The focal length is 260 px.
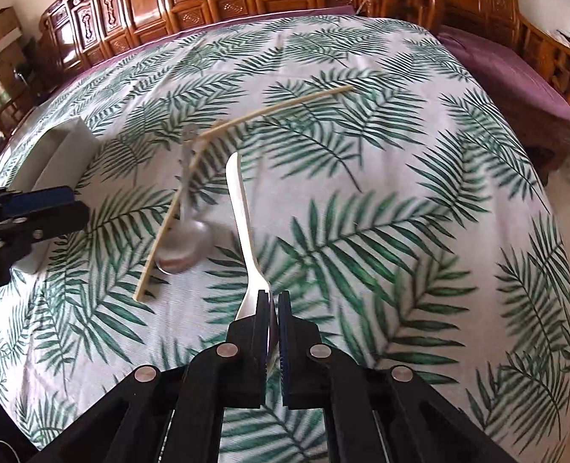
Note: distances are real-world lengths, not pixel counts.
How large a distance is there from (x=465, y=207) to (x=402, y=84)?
18.5 cm

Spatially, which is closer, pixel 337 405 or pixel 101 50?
pixel 337 405

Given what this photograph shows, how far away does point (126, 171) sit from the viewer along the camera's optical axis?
0.24m

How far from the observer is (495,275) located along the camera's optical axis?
141mm

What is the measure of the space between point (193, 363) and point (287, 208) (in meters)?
0.14

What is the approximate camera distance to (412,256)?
15.8cm

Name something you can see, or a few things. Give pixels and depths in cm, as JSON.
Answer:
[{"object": "palm-print counter", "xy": [423, 212], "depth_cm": 17.2}]

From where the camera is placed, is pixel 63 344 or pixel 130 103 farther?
pixel 130 103

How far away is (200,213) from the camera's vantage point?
0.20 m

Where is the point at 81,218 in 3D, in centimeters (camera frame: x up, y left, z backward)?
(0.9, 12.4, -12.4)

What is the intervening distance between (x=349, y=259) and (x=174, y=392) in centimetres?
12.8

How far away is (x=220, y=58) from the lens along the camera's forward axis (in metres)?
0.35

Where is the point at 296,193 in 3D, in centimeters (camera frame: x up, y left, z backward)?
(2.8, -0.8, -19.3)

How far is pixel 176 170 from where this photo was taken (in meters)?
0.22

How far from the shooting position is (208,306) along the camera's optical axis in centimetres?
15.8

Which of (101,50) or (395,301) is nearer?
(395,301)

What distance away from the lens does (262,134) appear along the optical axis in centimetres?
23.3

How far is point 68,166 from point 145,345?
0.794 ft
